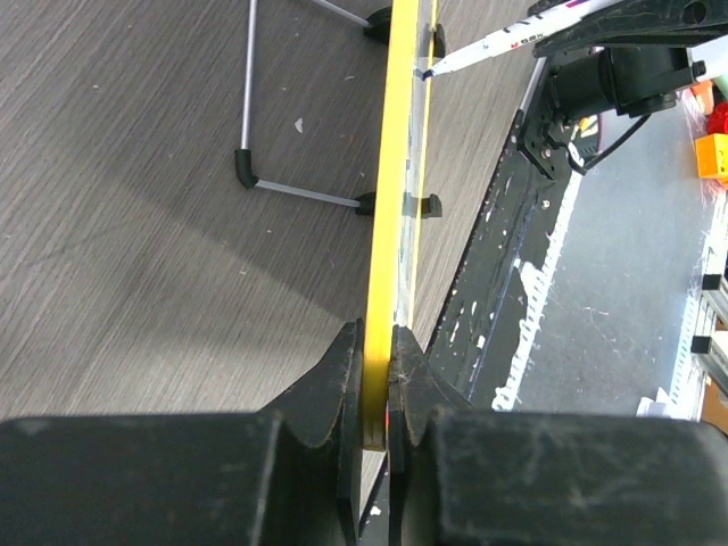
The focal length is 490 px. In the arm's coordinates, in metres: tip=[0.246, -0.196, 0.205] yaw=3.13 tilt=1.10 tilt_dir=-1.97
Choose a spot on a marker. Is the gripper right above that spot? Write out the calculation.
Marker: pixel (502, 44)
Where the gripper would land: (189, 328)
Error right in the picture ≈ 0.082 m
Error up in the picture ≈ 0.128 m
Picture right, in the arm's axes = (cos(yaw), sin(yaw)) = (cos(3.13), sin(3.13)) = (-1.000, 0.012)
Picture up, in the arm's axes = (-sin(yaw), cos(yaw)) = (-0.012, -1.000)
Move = error right * picture right + error up * picture up = 0.082 * (-1.000, 0.012) + 0.128 * (-0.012, -1.000) = (-0.084, -0.127) m
New position = tip + move = (0.246, -0.196) + (-0.084, -0.127) = (0.162, -0.323) m
Length of the move = sqrt((-0.084)^2 + (-0.127)^2) = 0.152 m
Lined up (within 0.02 m)? 0.152 >= 0.02, so no
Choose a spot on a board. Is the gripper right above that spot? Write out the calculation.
Board: pixel (395, 250)
Where the gripper would land: (189, 328)
Error right in the picture ≈ -0.016 m, after correcting for the viewing angle (in raw pixels, the point is right of the landing spot)
Error up in the picture ≈ 0.021 m
Picture right, in the arm's axes = (cos(yaw), sin(yaw)) = (cos(3.13), sin(3.13)) = (-1.000, 0.012)
Picture up, in the arm's axes = (-sin(yaw), cos(yaw)) = (-0.012, -1.000)
Move = error right * picture right + error up * picture up = -0.016 * (-1.000, 0.012) + 0.021 * (-0.012, -1.000) = (0.016, -0.021) m
New position = tip + move = (0.246, -0.196) + (0.016, -0.021) = (0.262, -0.217) m
Length of the move = sqrt(0.016^2 + (-0.021)^2) = 0.026 m
Lined up (within 0.02 m)? 0.026 >= 0.02, so no
